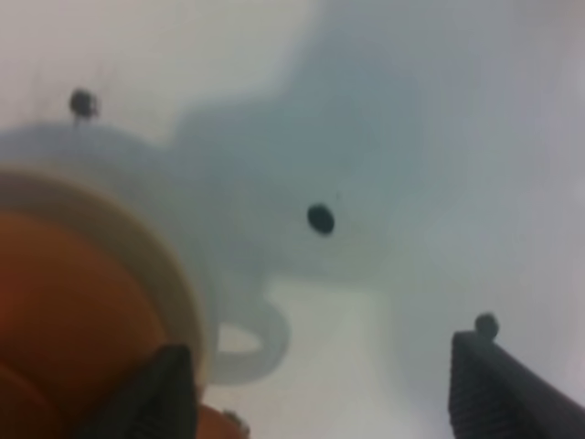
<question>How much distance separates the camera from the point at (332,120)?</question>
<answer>17.6 centimeters.</answer>
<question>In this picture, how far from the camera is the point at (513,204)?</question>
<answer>19.7 centimeters.</answer>
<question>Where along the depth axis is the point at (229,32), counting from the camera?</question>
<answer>16.6 centimeters.</answer>
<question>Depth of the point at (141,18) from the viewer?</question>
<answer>16.0 centimeters.</answer>
